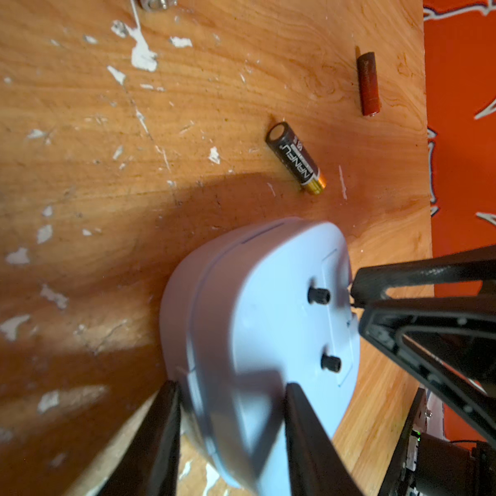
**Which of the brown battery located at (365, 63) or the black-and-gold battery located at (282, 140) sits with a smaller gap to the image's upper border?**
The brown battery.

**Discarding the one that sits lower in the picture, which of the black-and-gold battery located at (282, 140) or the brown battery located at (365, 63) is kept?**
The brown battery.

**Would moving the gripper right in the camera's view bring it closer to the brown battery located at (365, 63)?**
Yes.

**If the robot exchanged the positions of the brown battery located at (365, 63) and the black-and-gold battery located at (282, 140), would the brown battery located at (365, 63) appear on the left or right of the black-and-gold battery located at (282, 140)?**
Left.

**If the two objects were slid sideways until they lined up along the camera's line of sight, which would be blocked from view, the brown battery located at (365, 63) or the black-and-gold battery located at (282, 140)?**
The brown battery.

